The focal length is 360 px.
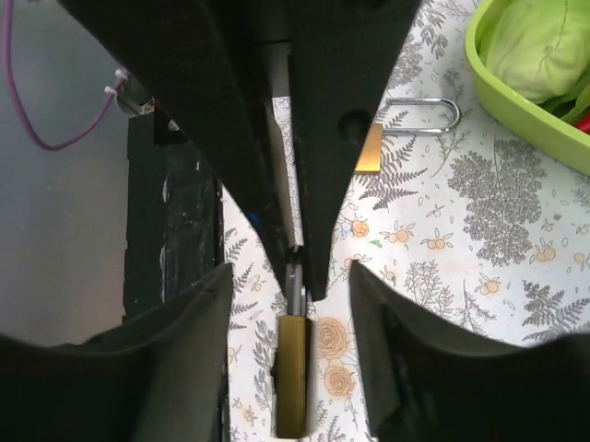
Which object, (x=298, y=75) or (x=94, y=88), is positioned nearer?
(x=298, y=75)

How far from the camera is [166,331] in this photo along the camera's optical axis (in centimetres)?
8.0

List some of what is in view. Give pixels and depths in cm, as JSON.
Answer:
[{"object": "brass padlock", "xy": [294, 373], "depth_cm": 9.7}]

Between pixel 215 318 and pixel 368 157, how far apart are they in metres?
0.304

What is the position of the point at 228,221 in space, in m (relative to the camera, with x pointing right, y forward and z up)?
(-0.078, 0.422, 0.004)

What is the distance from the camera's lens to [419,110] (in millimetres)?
399

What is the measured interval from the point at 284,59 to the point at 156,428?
96mm

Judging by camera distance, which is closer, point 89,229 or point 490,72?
point 490,72

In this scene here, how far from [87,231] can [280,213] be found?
0.450 meters

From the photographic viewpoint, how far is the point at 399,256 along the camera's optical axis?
36.4cm

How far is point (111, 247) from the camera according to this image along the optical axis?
1.490 ft

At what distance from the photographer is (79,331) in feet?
1.426

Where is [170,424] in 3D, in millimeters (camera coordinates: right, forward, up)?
(-27, 77, -43)

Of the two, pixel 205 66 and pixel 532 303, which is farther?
pixel 532 303

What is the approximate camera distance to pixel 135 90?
0.515m

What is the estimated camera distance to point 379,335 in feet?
0.322

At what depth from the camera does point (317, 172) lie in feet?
0.306

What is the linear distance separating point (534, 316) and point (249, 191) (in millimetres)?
331
